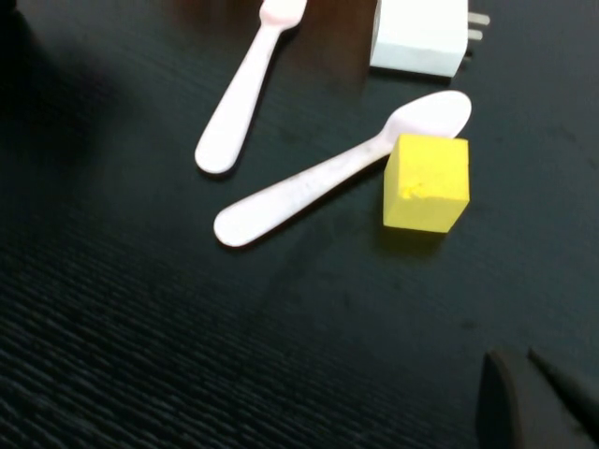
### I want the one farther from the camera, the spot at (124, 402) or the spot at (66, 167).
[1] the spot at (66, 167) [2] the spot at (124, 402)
1

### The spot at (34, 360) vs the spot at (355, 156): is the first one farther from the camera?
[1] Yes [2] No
2

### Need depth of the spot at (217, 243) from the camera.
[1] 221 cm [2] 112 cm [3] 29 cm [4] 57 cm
3

